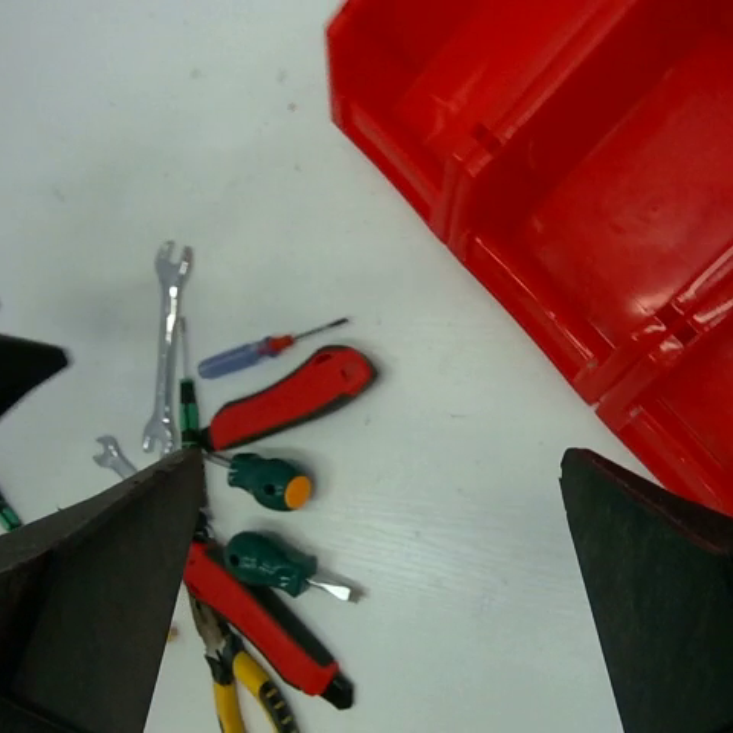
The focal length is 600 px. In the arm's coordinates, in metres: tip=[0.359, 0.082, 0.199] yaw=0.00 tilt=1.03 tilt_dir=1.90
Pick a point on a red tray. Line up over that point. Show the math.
Red tray: at (417, 145)
Where the gripper would land: (558, 445)
Gap right in the picture ≈ -0.069 m
Gap up in the picture ≈ 0.177 m
Picture right, in the arm's axes = (cos(yaw), sin(yaw)) = (cos(0.00), sin(0.00)) = (1.000, 0.000)
Picture up, in the arm's axes = (-sin(yaw), cos(yaw)) = (0.000, 1.000)
Move = gap right · picture right + gap up · picture up = -0.069 · (1.000, 0.000) + 0.177 · (0.000, 1.000) = (-0.069, 0.177) m
Goal = tip + move = (0.359, 0.082) + (-0.069, 0.177) = (0.290, 0.259) m
Length of the move = √((-0.069)² + 0.177²) = 0.190 m
Lined up before the move (within 0.02 m)? 0.190 ≥ 0.02, so no
